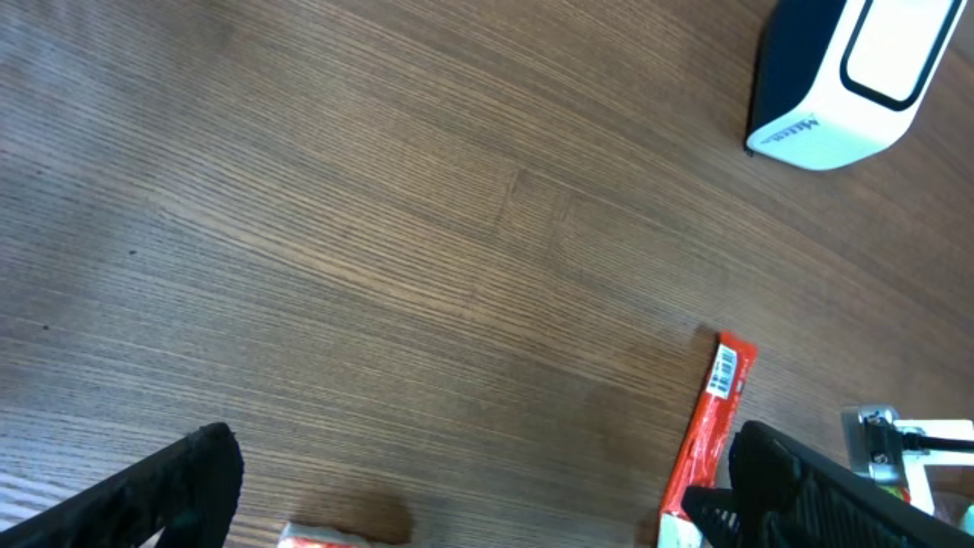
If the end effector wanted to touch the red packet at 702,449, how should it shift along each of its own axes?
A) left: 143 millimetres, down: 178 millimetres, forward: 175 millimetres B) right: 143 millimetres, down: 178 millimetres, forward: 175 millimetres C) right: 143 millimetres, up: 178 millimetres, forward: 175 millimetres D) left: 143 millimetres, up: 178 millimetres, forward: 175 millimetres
B) right: 143 millimetres, down: 178 millimetres, forward: 175 millimetres
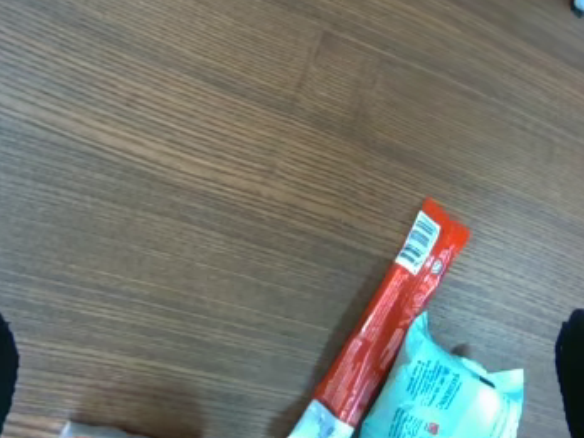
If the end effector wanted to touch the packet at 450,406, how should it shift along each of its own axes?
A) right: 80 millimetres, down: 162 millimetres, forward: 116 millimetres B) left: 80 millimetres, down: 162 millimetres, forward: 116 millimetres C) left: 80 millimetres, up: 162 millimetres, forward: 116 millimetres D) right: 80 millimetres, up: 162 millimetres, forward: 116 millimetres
A) right: 80 millimetres, down: 162 millimetres, forward: 116 millimetres
